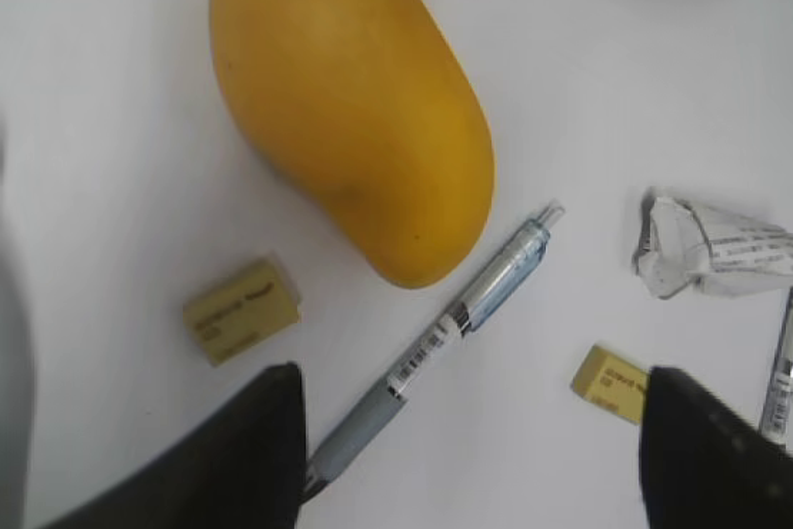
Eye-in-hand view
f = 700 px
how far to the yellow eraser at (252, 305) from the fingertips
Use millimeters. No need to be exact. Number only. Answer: 137
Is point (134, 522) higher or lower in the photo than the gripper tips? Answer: lower
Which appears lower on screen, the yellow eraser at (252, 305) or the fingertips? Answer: the fingertips
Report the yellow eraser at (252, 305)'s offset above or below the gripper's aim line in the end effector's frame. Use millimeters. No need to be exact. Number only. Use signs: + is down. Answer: 32
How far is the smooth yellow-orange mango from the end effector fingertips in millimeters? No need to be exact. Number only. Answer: 111
